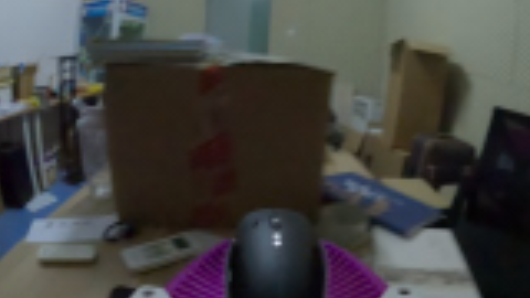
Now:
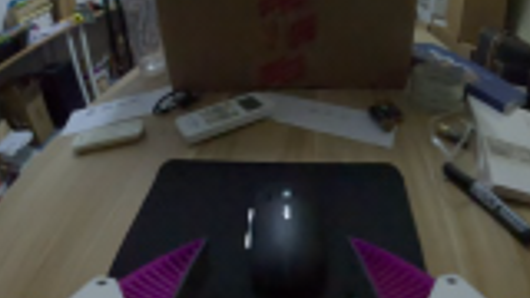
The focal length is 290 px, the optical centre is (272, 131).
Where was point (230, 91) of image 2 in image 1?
[165, 227]
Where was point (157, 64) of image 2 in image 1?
[105, 189]
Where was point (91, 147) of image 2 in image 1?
[53, 261]
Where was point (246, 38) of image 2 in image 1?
[180, 185]
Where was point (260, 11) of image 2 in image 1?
[191, 165]
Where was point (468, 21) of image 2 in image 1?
[402, 128]
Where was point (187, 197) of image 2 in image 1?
out of view
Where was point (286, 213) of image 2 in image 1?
out of view
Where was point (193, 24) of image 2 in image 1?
[137, 169]
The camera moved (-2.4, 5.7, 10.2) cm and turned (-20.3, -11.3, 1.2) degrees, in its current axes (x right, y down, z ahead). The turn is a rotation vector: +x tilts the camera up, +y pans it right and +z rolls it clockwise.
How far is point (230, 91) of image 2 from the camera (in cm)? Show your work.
In image 1: (165, 227)
Lens distortion: too large to triangulate
Depth ~ 47.5 cm
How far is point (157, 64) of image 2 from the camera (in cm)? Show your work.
In image 1: (105, 189)
Lens distortion: too large to triangulate
Depth ~ 55.6 cm
